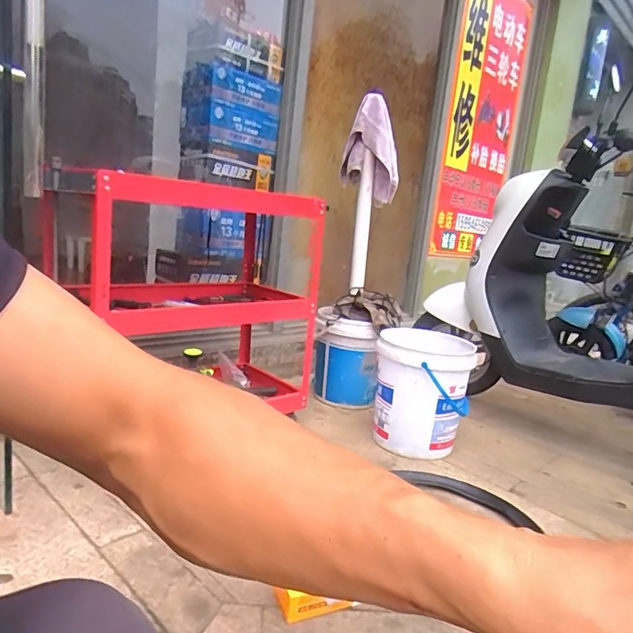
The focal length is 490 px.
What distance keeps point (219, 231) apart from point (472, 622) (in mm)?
1569

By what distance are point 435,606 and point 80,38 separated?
1.634 meters

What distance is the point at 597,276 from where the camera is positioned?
1.906 m

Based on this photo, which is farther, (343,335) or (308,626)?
(343,335)

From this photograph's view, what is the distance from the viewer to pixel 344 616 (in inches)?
32.15

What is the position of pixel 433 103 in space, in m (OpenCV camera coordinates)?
(0.490, -0.890, 2.033)

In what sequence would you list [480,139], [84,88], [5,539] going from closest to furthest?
[5,539] → [84,88] → [480,139]

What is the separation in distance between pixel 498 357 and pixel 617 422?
579mm

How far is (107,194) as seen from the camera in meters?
0.975

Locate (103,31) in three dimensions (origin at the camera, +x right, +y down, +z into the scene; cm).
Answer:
(-59.3, -79.6, 136.8)

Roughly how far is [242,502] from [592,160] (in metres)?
1.660

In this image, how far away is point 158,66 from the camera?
172.2 centimetres

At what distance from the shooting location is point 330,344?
5.370ft

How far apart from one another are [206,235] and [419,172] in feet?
3.549

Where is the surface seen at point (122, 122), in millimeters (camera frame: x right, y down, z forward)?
(-584, -585, 1477)

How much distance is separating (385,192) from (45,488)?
1.204 m

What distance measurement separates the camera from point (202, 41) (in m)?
1.488

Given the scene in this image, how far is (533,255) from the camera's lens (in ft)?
5.073

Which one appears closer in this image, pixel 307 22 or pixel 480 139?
pixel 307 22

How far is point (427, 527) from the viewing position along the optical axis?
0.197 m

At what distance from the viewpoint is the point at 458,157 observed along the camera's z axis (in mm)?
2424

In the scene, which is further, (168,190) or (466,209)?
(466,209)

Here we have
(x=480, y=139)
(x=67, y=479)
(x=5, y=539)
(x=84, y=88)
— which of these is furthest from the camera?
(x=480, y=139)
